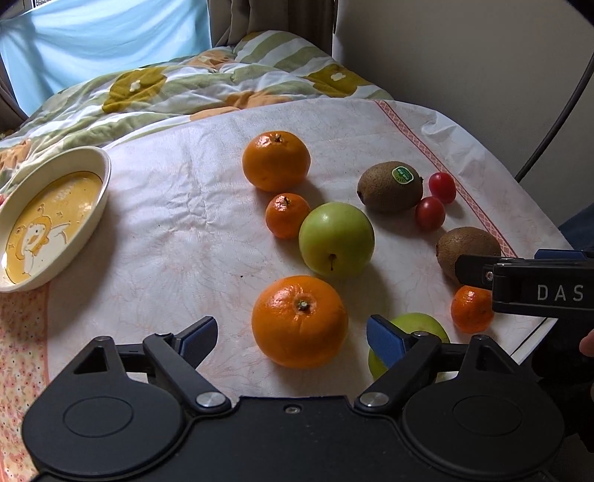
Looking at this photo, what's the depth of the point at 324,39? A rough figure will do.
=> 108 centimeters.
So how much further back is the point at 223,86 than the point at 130,194, then? A rough figure will do.
=> 44 centimeters.
Depth estimate for the point at 92,417, please. A rough figure will do.
=> 4 centimeters.
Do you think the point at 399,160 or the point at 510,134 is closer to the camera?
=> The point at 399,160.
distance from camera to the point at 180,369? A rough figure will do.
=> 7 centimeters.
